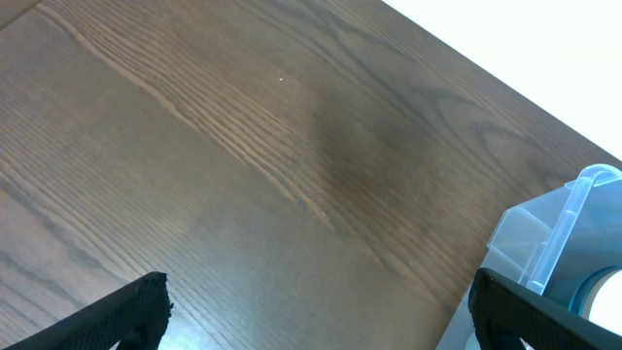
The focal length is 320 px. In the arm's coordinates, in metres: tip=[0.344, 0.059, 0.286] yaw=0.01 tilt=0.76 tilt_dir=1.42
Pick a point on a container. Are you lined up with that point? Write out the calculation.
Container: pixel (556, 241)
Where the gripper would land if lowered straight down: (274, 274)
Gap right in the image ≈ 0.254 m
Gap up in the image ≈ 0.032 m
Image right, in the arm's axes = (cos(yaw), sin(yaw)) = (cos(0.01), sin(0.01)) = (1.000, 0.010)
Image up, in the arm's axes = (-sin(yaw), cos(yaw)) = (-0.010, 1.000)
Move = gap right · image right + gap up · image up = 0.254 · (1.000, 0.010) + 0.032 · (-0.010, 1.000) = (0.254, 0.035) m
Target = tip + move = (0.344, 0.059) + (0.254, 0.035) = (0.598, 0.094) m
Distance to move = √(0.254² + 0.035²) = 0.256 m
Lined up (within 0.02 m)? 0.256 ≥ 0.02, so no
